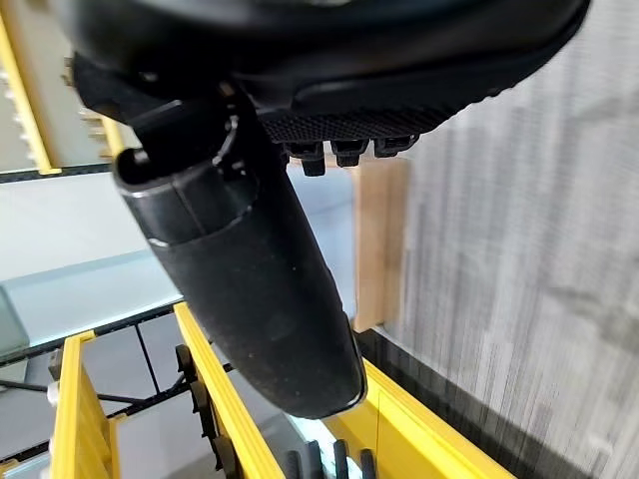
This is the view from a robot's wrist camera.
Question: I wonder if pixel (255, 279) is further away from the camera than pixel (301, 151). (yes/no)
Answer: No

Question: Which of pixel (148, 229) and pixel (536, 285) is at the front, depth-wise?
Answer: Pixel (148, 229)

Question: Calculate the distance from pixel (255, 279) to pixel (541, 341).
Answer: 79.8 centimetres

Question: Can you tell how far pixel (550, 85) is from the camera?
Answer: 53.7 centimetres

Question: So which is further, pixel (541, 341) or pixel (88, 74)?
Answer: Pixel (541, 341)

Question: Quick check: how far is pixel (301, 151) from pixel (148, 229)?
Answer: 8.1 centimetres

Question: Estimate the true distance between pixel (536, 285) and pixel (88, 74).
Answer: 78.4 centimetres

